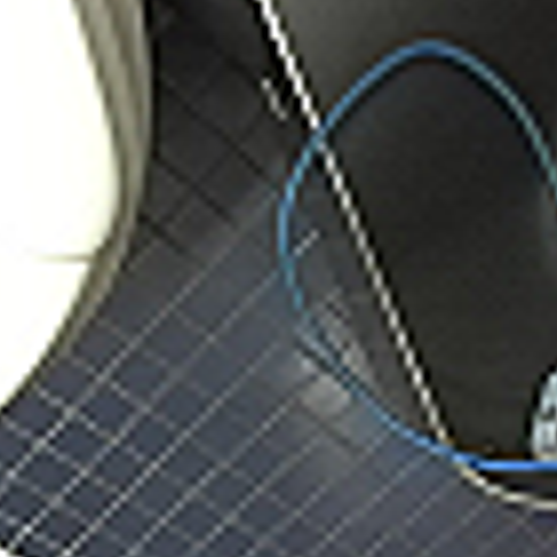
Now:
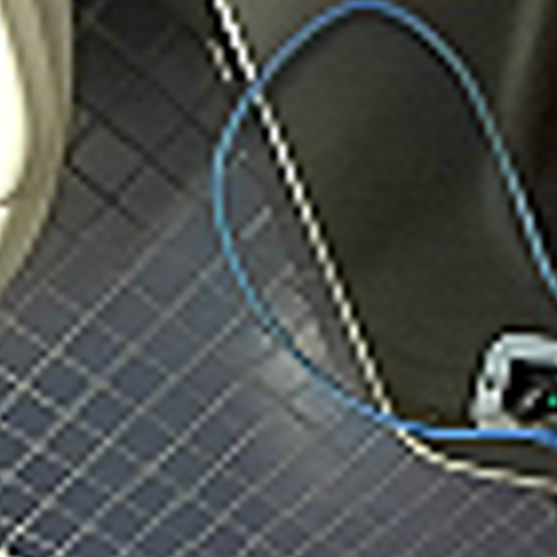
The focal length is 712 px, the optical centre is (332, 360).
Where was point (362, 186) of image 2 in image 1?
[420, 224]
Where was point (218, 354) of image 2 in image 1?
[261, 377]
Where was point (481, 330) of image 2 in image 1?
[537, 361]
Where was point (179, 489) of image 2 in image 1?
[220, 513]
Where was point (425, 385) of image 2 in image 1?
[480, 416]
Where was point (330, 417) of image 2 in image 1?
[370, 441]
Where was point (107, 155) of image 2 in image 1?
[154, 186]
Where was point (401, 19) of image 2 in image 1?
[457, 59]
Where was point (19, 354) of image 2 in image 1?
[67, 378]
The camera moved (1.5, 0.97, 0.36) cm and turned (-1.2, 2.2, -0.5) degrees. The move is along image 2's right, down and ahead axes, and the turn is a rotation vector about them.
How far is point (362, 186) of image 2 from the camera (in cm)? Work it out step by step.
In image 1: (420, 224)
Lens distortion: small
Without the rotation = (420, 224) rotated by (1.2, -2.2, 0.5) degrees = (394, 210)
Parallax in x = 394 − 362 = 32 px
Pixels from centre = 394 − 332 = 62 px
Depth = (focal length × move right − pixels from centre × move ahead) / parallax = (712 × 1.5 − 62 × 0.36) / 32 = (1068 − 22.32) / 32 = 1045.68 / 32 = 32.7 cm
